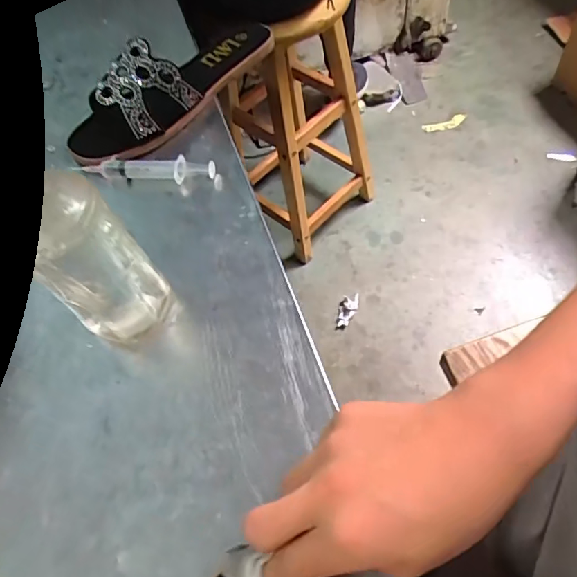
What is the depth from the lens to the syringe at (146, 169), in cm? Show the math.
Opposite edges: (73, 169), (216, 166)
Real span parallel to the image plane ≈ 13.5 cm
Apparent span = sqrt((216 - 73)^2 + (169 - 166)^2) = 143 px
Focal length ≈ 490 px
Depth = focal length * real span / apparent span = 490 * 13.5 / 143 = 46.3 cm
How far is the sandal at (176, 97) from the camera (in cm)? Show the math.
Opposite edges: (90, 165), (253, 24)
Real span parallel to the image plane ≈ 21.5 cm
Apparent span = sqrt((253 - 90)^2 + (165 - 24)^2) = 216 px
Depth = focal length * real span / apparent span = 490 * 21.5 / 216 = 48.8 cm
